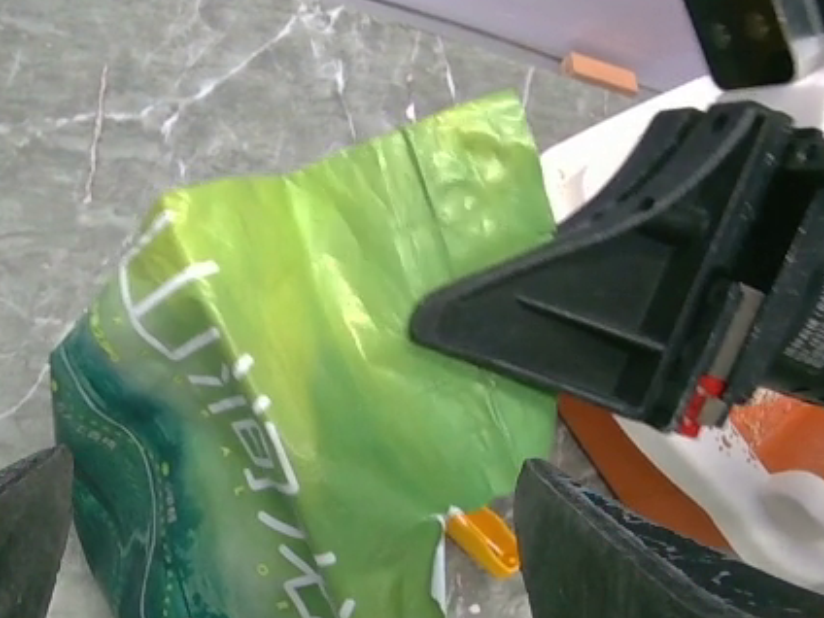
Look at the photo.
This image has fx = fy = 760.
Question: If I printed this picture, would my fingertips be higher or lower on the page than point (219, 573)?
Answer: higher

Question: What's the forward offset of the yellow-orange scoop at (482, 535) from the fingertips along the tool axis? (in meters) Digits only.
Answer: 0.128

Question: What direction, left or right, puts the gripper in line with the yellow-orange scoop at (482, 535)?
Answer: right

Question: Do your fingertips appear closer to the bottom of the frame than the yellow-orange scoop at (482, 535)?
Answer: no

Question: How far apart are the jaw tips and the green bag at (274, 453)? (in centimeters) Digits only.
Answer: 6.7

